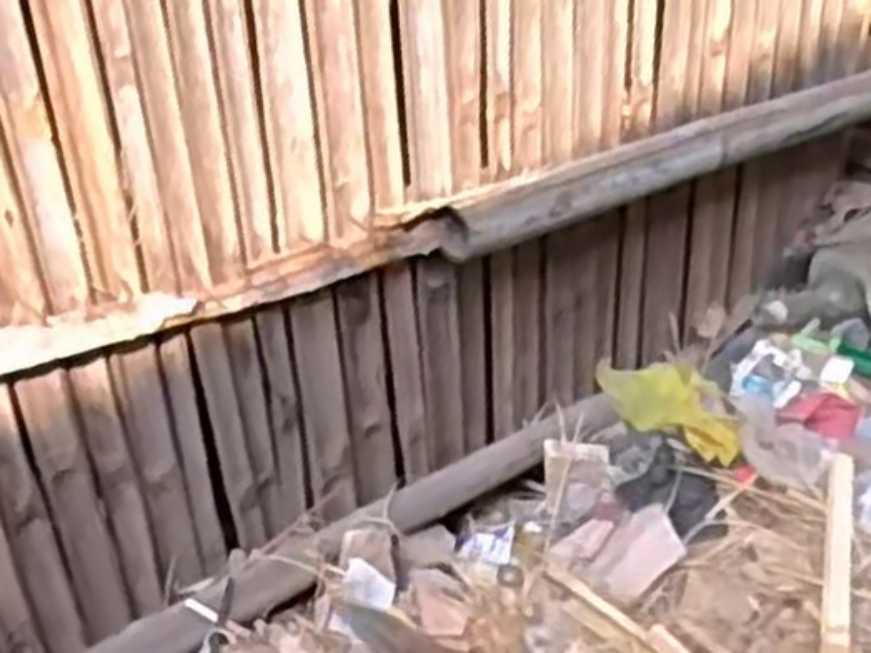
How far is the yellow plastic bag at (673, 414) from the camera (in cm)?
137.7
